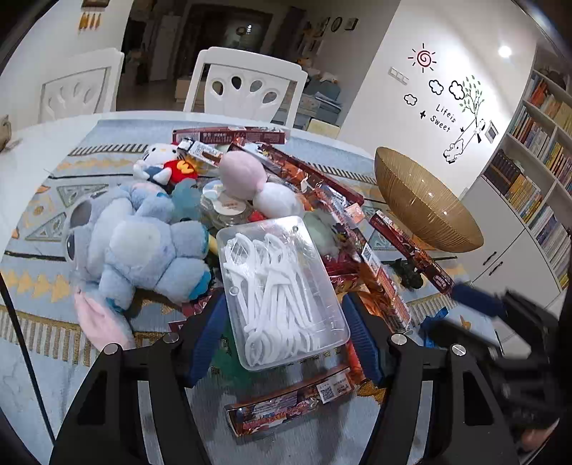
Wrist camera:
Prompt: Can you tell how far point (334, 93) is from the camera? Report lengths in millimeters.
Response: Around 1895 mm.

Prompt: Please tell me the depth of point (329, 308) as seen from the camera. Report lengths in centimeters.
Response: The depth is 11.5 cm.

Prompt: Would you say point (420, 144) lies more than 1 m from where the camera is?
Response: yes

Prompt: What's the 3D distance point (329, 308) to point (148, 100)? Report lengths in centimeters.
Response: It comes to 370.0 cm.

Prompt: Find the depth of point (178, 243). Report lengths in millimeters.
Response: About 128 mm from the camera.

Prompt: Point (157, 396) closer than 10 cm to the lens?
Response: yes

